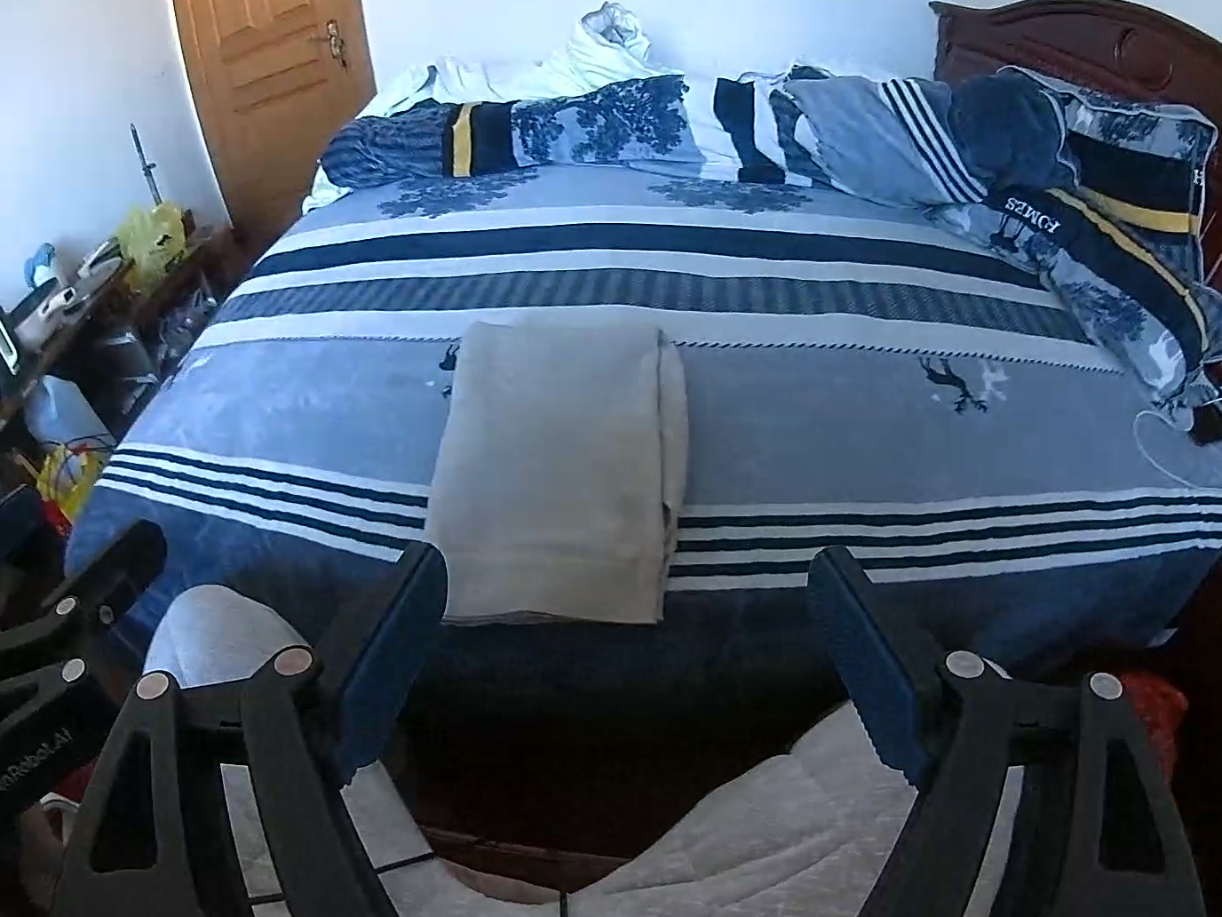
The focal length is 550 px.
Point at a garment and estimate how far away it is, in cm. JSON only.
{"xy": [558, 474], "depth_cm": 48.0}
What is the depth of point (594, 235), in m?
0.883
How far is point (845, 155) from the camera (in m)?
0.920
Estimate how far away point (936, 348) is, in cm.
64.8
